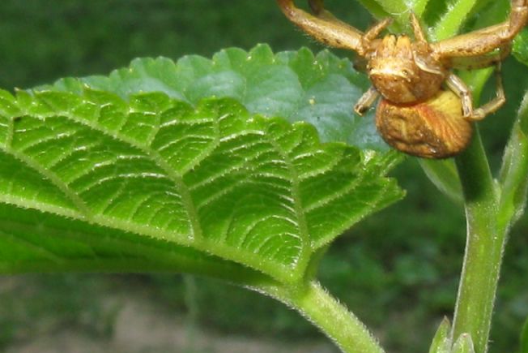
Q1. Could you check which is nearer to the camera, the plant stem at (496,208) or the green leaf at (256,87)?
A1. the plant stem

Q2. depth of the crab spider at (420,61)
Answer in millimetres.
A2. approximately 94 mm

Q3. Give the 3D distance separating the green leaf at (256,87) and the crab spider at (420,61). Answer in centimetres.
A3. approximately 1.9 cm

